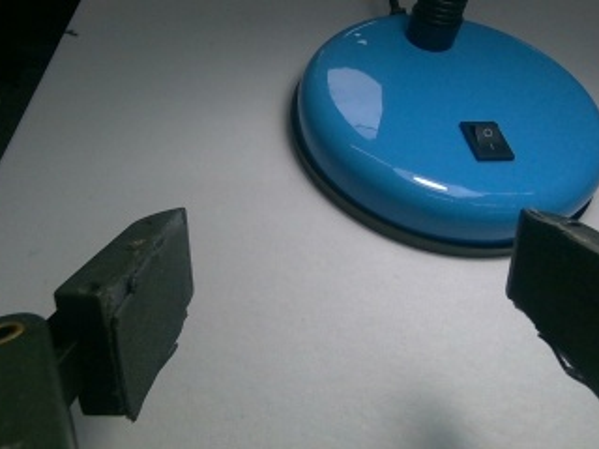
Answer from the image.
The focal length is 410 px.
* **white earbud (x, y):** Not in the image
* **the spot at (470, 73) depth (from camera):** 18.2 centimetres
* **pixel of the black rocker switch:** (485, 141)
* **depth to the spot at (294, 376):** 12.4 centimetres
